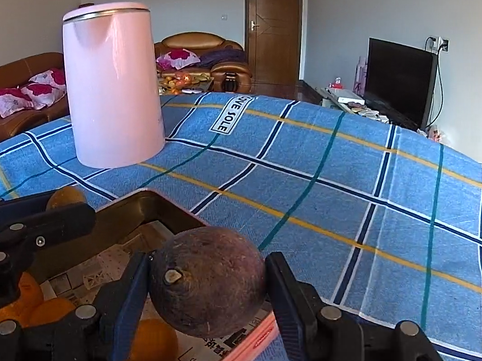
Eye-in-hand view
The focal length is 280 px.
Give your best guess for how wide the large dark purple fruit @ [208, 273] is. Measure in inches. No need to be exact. Probably around 2 in.
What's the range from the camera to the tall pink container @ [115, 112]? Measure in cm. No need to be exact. 33 cm.
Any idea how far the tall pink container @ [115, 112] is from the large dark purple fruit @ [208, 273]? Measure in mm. About 289 mm.
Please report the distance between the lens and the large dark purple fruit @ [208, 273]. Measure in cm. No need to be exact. The large dark purple fruit @ [208, 273] sits about 10 cm away.
